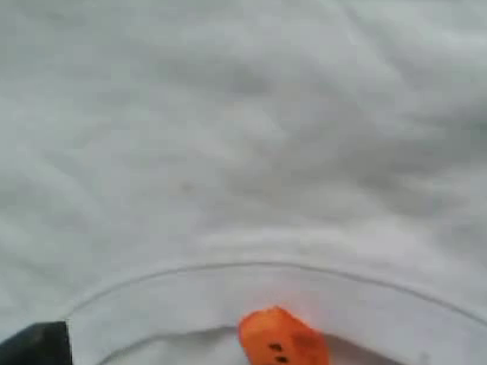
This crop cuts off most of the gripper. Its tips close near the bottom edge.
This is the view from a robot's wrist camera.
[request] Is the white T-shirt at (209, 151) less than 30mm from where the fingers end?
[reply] No.
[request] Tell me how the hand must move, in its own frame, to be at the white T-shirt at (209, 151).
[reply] 25mm to the left, 32mm up, 47mm forward.
